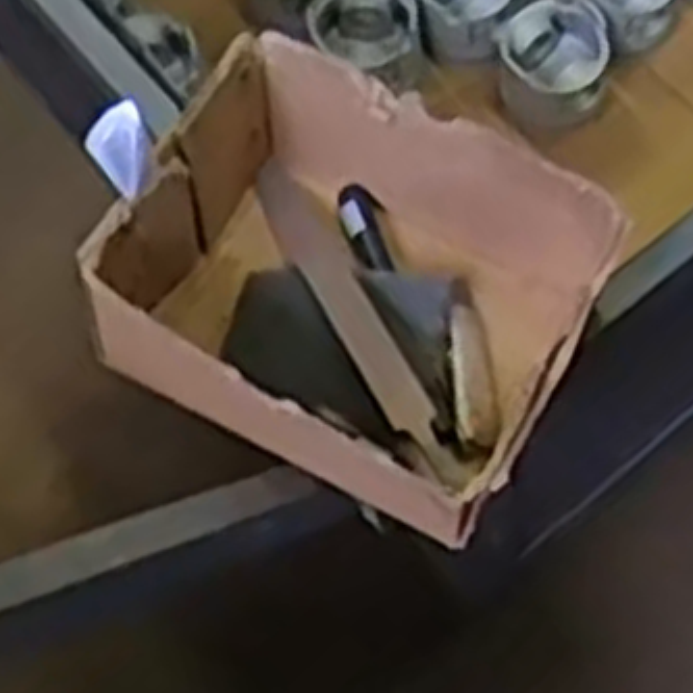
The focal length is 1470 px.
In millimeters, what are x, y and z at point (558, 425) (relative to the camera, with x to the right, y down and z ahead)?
(170, 64, 1169)

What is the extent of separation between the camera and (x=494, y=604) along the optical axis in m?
1.25

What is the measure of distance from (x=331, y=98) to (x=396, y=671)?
2.244 feet

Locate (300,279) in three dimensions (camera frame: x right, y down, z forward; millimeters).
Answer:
(-21, -31, 696)

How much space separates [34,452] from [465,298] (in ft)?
2.71

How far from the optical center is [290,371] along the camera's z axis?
0.69m

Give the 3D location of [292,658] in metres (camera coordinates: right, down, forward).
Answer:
(-0.045, 0.266, 1.267)

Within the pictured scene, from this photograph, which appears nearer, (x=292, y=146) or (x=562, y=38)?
(x=292, y=146)

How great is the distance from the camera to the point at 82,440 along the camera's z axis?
4.735ft

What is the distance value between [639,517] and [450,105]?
0.40m

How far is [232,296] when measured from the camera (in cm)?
70.4

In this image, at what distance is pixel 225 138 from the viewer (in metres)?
0.70

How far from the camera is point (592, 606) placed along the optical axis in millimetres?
1267

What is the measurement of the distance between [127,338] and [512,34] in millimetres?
685

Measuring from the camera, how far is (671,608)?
1298 millimetres

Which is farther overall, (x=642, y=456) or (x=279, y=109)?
(x=642, y=456)

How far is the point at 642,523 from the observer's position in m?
1.28

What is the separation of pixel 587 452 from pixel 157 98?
557 millimetres

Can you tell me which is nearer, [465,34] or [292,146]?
[292,146]

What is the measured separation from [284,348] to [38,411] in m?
0.80

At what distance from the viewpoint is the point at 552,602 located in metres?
1.25
